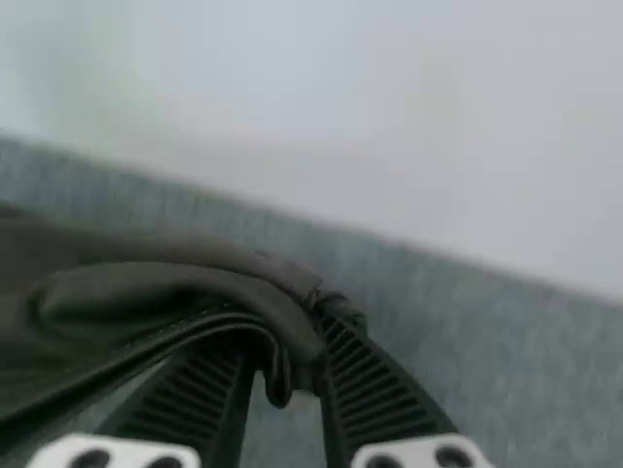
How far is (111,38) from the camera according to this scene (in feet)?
1.038

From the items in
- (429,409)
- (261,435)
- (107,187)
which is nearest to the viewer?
(429,409)

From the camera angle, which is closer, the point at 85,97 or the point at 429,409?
the point at 429,409

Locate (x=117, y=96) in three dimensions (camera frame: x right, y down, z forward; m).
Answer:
(-0.153, -0.107, 0.357)

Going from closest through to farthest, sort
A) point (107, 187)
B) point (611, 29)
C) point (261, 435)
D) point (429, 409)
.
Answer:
point (429, 409), point (611, 29), point (261, 435), point (107, 187)

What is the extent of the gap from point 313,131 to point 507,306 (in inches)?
9.44

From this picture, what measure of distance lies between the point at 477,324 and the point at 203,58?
31.4 centimetres

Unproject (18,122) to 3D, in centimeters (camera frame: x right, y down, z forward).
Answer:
(-25.5, -9.5, 39.1)

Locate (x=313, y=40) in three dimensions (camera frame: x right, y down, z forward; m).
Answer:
(0.004, -0.122, 0.285)

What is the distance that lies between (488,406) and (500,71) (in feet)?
0.836

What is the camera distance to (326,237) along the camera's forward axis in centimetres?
40.9

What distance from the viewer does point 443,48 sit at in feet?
0.901

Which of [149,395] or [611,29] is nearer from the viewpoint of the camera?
[149,395]

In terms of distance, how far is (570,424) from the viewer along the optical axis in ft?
1.193

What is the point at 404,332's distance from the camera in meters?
0.376

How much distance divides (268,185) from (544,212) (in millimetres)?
241

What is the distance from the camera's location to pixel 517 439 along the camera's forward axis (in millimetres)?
349

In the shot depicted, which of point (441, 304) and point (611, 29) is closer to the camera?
point (611, 29)

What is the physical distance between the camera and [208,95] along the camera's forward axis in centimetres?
34.4

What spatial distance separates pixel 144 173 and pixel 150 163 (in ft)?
0.034

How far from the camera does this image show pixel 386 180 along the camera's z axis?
37.7 centimetres

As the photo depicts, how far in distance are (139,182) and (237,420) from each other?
0.341m

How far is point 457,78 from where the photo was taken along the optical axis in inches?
11.49
